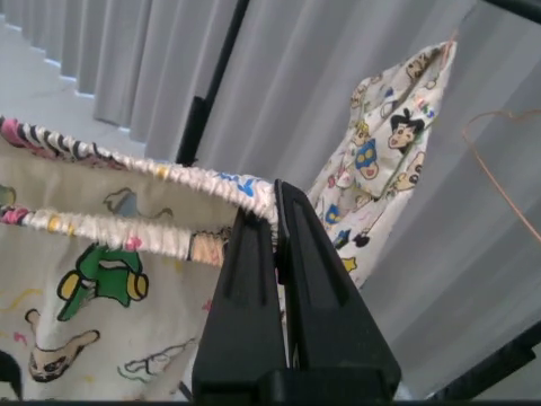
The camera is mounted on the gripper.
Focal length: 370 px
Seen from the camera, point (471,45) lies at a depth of 39 in.
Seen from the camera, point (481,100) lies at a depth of 39 in.
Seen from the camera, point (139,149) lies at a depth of 70 in.
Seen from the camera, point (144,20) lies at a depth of 62 in.
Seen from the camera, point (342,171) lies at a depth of 24 in.
